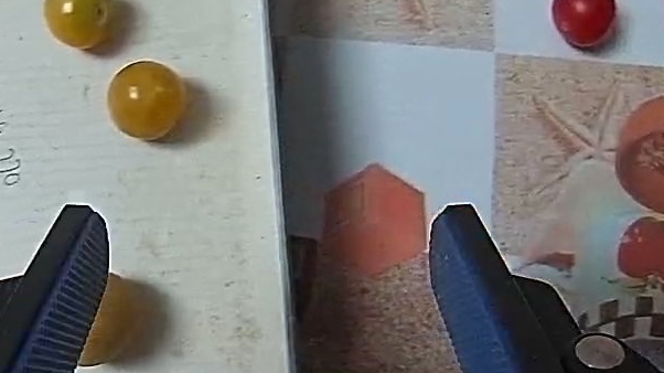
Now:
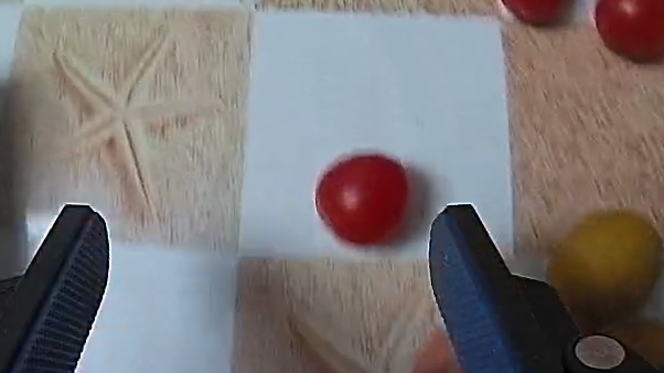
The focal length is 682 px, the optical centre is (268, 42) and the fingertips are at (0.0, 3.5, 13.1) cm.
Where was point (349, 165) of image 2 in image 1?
out of view
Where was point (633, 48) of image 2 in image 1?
out of view
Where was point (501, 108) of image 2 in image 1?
out of view
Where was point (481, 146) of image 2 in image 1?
out of view
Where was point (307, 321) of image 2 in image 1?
[545, 101]
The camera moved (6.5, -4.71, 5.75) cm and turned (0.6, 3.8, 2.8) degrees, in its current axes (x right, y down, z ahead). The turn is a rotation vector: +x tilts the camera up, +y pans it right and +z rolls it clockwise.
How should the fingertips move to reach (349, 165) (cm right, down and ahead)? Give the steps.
In image 1: out of view, so can't triangulate
Estimated depth ≈ 14.5 cm
Right of the camera = (x - centre x) × depth / focal length = (349 - 268) × 14.5 / 682 = 1.7 cm
Down from the camera = (y - centre y) × depth / focal length = (165 - 42) × 14.5 / 682 = 2.6 cm
From the fingertips = (right, down, depth) - fingertips = (1.7, 2.6, 14.5) - (0.0, 3.5, 13.1) = (1.7, -0.9, 1.4) cm
If I closed now, would that point be between the fingertips? no
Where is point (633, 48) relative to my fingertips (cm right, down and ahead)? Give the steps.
In image 1: out of view, so can't triangulate
Estimated depth ≈ 16.0 cm
Right of the camera ≈ 9.5 cm
Down from the camera ≈ 0.2 cm
From the fingertips = (right, down, depth) - fingertips = (9.5, 0.2, 16.0) - (0.0, 3.5, 13.1) = (9.5, -3.3, 2.9) cm
If I closed now, would that point be between the fingertips? no
